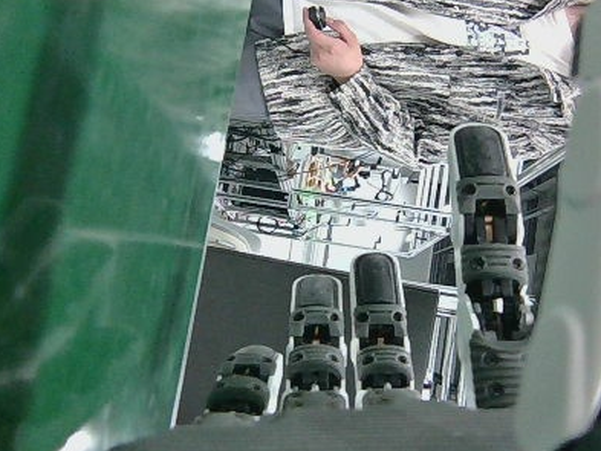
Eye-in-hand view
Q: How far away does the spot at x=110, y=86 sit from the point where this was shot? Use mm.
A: around 221 mm
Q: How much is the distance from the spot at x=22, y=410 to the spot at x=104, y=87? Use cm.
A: around 9.7 cm
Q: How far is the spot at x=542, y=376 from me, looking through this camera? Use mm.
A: around 172 mm
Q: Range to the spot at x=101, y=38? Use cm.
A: around 20.7 cm
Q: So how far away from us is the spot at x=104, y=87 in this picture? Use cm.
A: around 21.7 cm
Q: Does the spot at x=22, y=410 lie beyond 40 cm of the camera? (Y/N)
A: N
